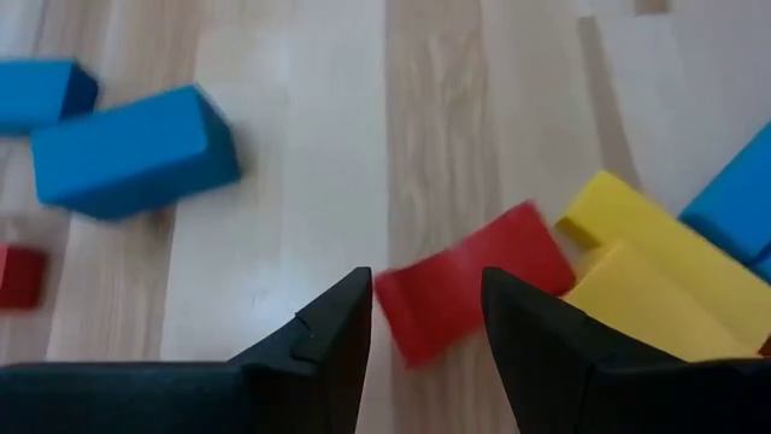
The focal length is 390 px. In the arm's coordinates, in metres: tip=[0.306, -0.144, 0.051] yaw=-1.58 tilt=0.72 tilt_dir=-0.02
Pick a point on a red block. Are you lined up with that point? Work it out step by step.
Red block: at (464, 295)
Going straight down, the gripper lands at: (420, 299)
Gap right in the picture ≈ 0.015 m
Gap up in the picture ≈ 0.003 m
Picture right, in the arm's axes = (cos(yaw), sin(yaw)) = (cos(-1.58), sin(-1.58)) = (-0.009, -1.000)
Picture up, in the arm's axes = (-sin(yaw), cos(yaw)) = (1.000, -0.009)
Move = gap right × picture right + gap up × picture up = 0.015 × (-0.009, -1.000) + 0.003 × (1.000, -0.009) = (0.003, -0.015) m
Target = tip + move = (0.306, -0.144) + (0.003, -0.015) = (0.309, -0.159) m
Length of the move = √(0.003² + (-0.015)²) = 0.015 m
Lined up (within 0.02 m)? 0.015 < 0.02, so yes
